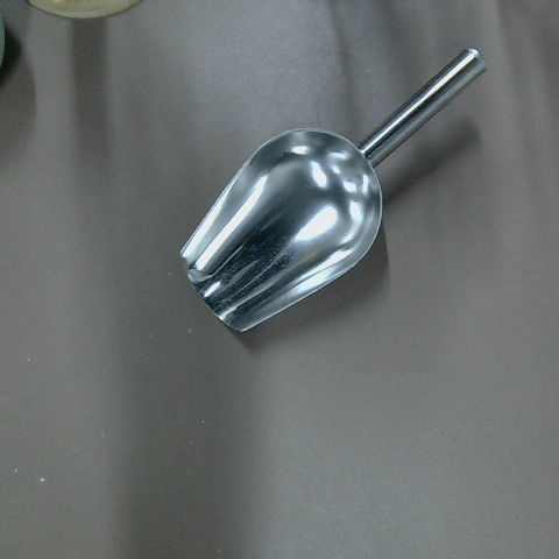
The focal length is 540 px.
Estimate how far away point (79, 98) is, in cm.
38.8
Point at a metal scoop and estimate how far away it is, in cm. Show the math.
Position in the image: (297, 216)
Edge pixels: (309, 129), (376, 230)
Span in the image = √((376 − 309)² + (230 − 129)²) = 121 px
Real span ≈ 7.6 cm
Depth = focal length × real span ÷ span in the image = 540 × 7.6 ÷ 121 = 33.9 cm
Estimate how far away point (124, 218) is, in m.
0.38
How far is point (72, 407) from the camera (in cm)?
36.8
